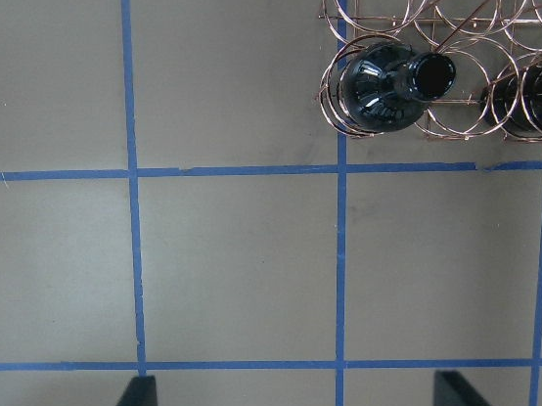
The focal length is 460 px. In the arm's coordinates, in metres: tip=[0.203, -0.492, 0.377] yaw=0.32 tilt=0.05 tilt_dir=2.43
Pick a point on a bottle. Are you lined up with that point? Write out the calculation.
Bottle: pixel (385, 88)
Going straight down, the gripper lands at: (278, 242)
Gap right in the picture ≈ 0.079 m
Gap up in the picture ≈ 0.138 m
Picture right, in the arm's axes = (cos(yaw), sin(yaw)) = (cos(0.32), sin(0.32)) = (0.949, 0.315)
Picture up, in the arm's axes = (-sin(yaw), cos(yaw)) = (-0.315, 0.949)
Move = gap right × picture right + gap up × picture up = 0.079 × (0.949, 0.315) + 0.138 × (-0.315, 0.949) = (0.032, 0.156) m
Target = tip + move = (0.203, -0.492) + (0.032, 0.156) = (0.235, -0.336) m
Distance to move = √(0.032² + 0.156²) = 0.159 m
Lined up (within 0.02 m)? 0.159 ≥ 0.02, so no
